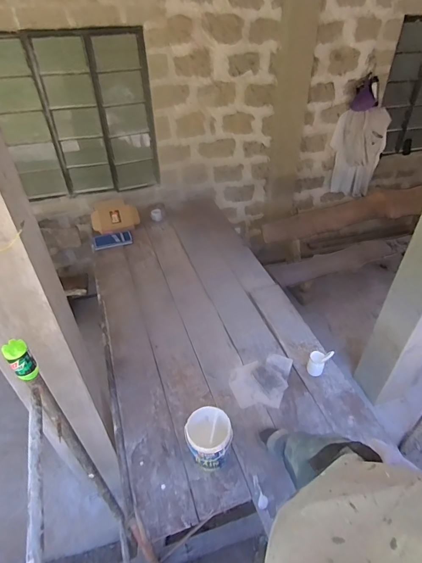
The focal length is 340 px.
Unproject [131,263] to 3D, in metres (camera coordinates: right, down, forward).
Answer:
(-0.565, -0.127, 2.396)

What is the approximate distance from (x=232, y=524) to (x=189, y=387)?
819mm

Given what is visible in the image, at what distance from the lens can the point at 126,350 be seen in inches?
70.37

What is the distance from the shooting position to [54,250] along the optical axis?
8.744ft

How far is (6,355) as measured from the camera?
0.859m

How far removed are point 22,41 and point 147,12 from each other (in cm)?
81.3

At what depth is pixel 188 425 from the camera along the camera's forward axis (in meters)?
1.286

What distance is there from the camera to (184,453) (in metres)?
1.365

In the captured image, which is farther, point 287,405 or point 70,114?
point 70,114

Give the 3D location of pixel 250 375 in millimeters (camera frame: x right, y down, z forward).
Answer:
(188, 451, 1628)

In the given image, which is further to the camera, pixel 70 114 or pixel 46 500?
pixel 70 114

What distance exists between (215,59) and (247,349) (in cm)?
208.0

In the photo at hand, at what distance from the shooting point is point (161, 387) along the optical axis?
1.615 metres

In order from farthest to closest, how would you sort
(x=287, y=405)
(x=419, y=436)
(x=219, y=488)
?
(x=419, y=436), (x=287, y=405), (x=219, y=488)

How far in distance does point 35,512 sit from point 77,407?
0.745 m

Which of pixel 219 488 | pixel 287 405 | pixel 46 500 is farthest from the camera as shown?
pixel 46 500

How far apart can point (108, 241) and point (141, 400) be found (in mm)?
1382

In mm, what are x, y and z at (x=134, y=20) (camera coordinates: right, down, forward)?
(-494, -1683, 2186)

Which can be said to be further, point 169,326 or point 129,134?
point 129,134

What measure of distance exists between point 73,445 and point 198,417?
17.87 inches

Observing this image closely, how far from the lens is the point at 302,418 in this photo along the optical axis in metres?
1.476

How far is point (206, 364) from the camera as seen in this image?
5.642 feet

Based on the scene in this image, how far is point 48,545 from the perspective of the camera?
1.661 metres
